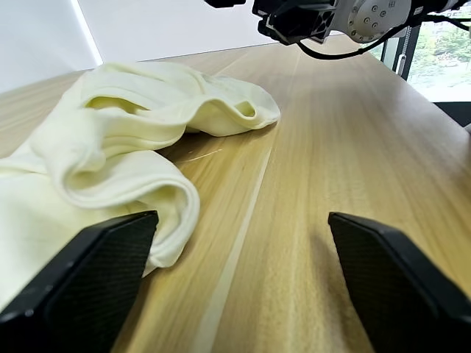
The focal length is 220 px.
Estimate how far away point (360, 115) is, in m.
0.209
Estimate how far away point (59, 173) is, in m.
0.087
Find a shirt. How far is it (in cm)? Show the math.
Location: (126, 125)
Opposite edges: (35, 129), (188, 239)
Size in pixels = √((188 - 35)² + (239 - 129)²) = 188 px
Physical size ≈ 9.5 cm
Distance = focal length · physical size / size in pixels = 220 · 9.5 / 188 = 11.1 cm
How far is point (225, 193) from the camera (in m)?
0.147
